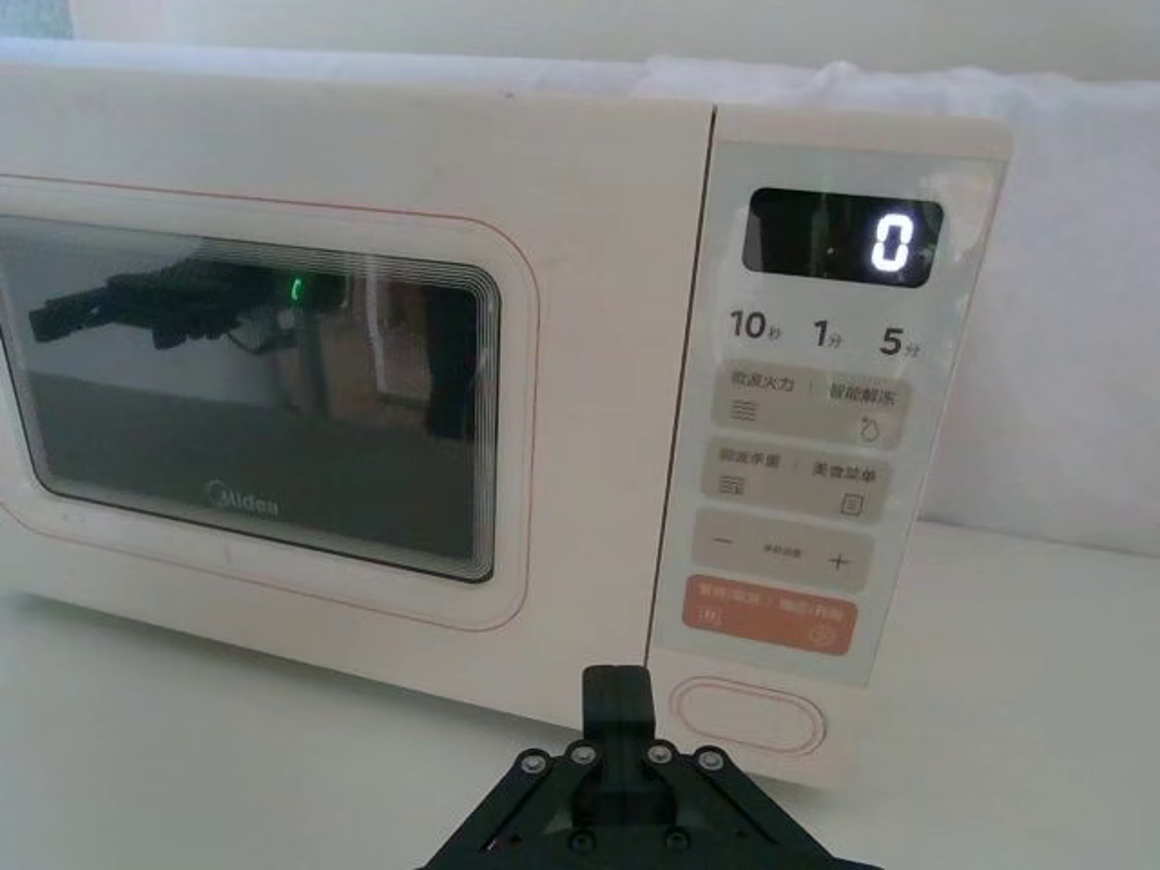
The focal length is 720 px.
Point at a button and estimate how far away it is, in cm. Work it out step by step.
Position in the image: (754, 716)
Edges: (670, 701), (825, 732)
Size in the image = √((825 - 670)² + (732 - 701)²) = 158 px
Actual size ≈ 5.8 cm
Depth = focal length · actual size / size in the image = 720 · 5.8 / 158 = 26.4 cm
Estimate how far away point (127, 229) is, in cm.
26.5
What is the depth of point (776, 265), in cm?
21.1
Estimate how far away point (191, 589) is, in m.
0.321
